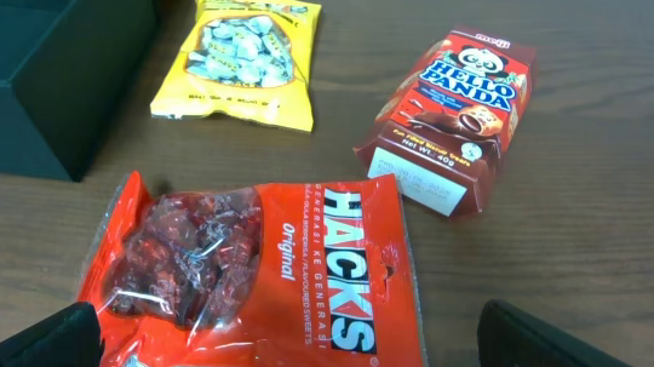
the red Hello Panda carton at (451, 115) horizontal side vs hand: right
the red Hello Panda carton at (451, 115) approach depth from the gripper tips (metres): 0.159
